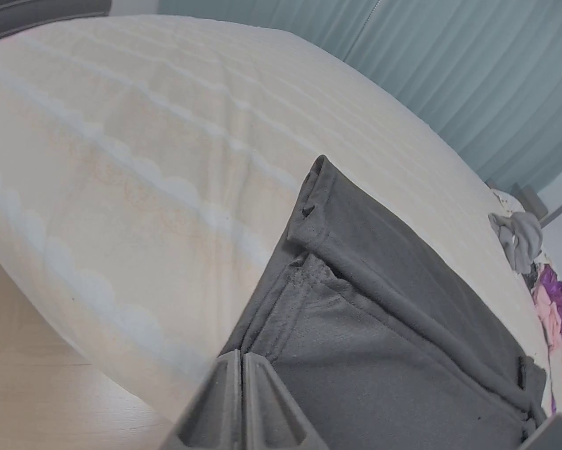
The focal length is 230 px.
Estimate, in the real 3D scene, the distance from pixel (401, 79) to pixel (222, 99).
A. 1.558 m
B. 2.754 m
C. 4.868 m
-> A
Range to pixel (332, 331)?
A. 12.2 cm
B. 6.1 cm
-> A
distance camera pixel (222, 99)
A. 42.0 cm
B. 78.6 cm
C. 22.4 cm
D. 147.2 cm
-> C
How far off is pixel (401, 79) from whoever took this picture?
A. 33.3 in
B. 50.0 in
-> B
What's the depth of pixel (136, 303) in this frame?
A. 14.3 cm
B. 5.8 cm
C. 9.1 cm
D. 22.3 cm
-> C
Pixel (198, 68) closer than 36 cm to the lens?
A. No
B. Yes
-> B
